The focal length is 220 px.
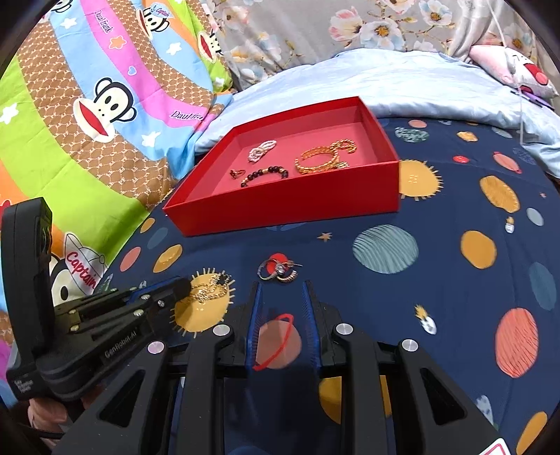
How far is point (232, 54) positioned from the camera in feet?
2.717

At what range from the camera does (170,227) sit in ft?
0.953

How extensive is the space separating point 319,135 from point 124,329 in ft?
1.144

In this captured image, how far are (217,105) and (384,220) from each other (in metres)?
0.688

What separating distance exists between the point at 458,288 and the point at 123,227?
0.479 m

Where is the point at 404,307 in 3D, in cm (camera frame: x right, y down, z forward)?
(7.8, 4.6, 11.7)

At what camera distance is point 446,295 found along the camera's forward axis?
0.353ft

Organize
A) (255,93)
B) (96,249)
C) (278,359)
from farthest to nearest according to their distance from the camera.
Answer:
(255,93) > (96,249) > (278,359)

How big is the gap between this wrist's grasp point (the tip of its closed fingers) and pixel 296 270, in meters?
0.040

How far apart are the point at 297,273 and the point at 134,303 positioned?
0.396ft

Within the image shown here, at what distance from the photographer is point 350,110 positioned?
307 millimetres

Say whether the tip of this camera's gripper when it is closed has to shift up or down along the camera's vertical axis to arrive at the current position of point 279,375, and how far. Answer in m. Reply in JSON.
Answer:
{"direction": "down", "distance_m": 0.051}

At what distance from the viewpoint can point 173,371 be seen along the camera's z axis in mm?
61

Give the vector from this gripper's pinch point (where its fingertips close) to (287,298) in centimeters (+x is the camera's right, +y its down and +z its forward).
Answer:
(0.3, 0.9, 2.5)

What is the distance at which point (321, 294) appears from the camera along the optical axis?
0.146 metres

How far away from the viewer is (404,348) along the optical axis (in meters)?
0.062

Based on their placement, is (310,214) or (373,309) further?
(310,214)

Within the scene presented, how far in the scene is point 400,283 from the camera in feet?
0.420

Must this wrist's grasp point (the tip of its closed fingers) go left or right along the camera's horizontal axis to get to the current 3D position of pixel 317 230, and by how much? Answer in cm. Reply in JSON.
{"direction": "right", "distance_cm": 3.0}

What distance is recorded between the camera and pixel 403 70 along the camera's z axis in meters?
0.476

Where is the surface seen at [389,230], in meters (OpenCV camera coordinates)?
(0.086, -0.004, 0.160)

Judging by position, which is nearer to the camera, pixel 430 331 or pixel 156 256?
pixel 430 331

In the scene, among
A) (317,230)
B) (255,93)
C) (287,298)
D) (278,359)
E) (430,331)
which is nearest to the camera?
(430,331)

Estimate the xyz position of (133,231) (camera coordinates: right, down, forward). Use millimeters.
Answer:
(-288, -8, 353)

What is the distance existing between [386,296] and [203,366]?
11.7 centimetres

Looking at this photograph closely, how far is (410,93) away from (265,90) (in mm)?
580

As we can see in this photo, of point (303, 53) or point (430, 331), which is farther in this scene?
point (303, 53)
